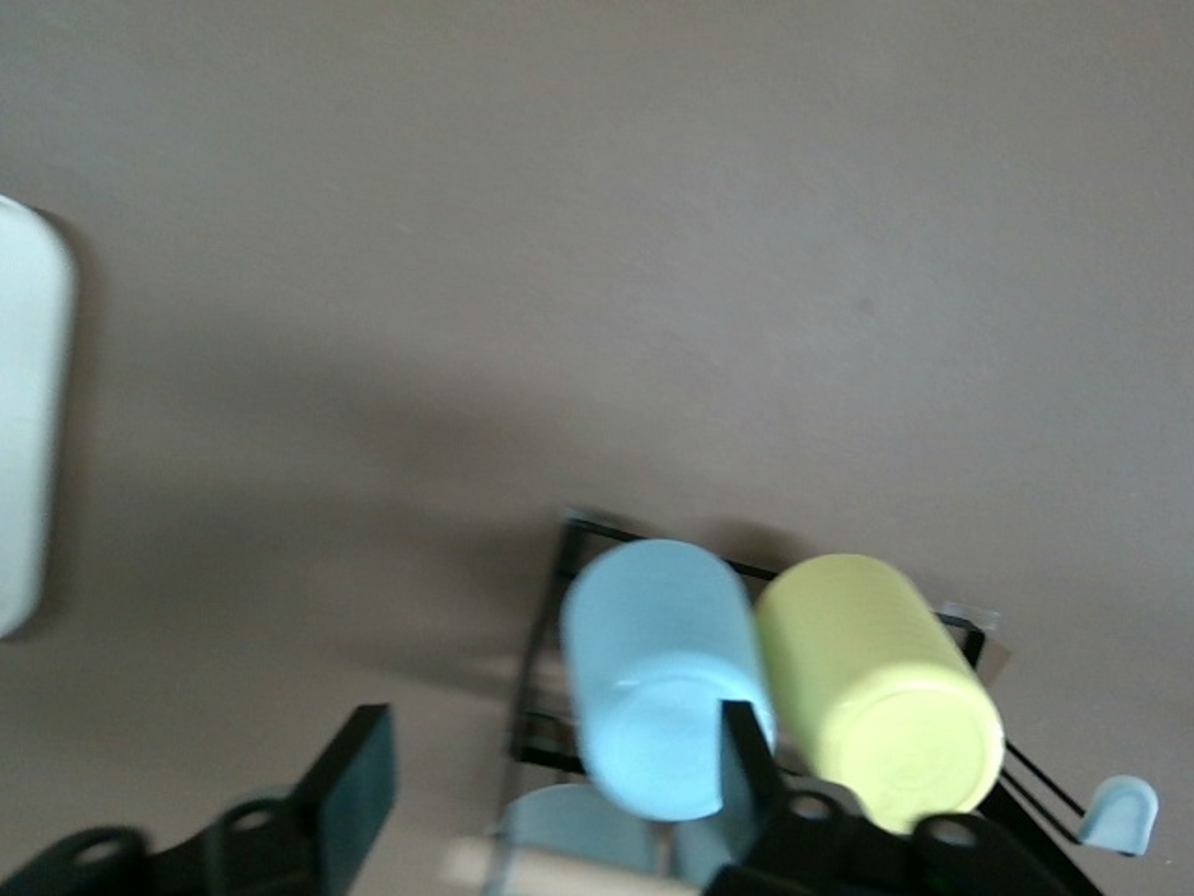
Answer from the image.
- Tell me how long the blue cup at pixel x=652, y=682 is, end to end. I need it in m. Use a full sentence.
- The longest side of the blue cup at pixel x=652, y=682 is approximately 0.100 m.
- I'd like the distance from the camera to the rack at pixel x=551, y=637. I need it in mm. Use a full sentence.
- Along the camera's viewing axis, the rack at pixel x=551, y=637 is 378 mm out.
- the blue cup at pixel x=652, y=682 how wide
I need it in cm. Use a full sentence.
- A grasp on the blue cup at pixel x=652, y=682 requires a jaw opening of about 6.2 cm.
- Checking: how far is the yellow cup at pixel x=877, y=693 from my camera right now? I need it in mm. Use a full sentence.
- The yellow cup at pixel x=877, y=693 sits 220 mm from the camera.
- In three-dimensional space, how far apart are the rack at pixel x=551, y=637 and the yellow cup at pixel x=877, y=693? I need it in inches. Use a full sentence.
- A string stretched from the rack at pixel x=551, y=637 to the yellow cup at pixel x=877, y=693 would measure 7.7 in.
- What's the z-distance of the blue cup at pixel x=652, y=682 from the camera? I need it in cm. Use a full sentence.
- The distance between the lens and the blue cup at pixel x=652, y=682 is 21.8 cm.
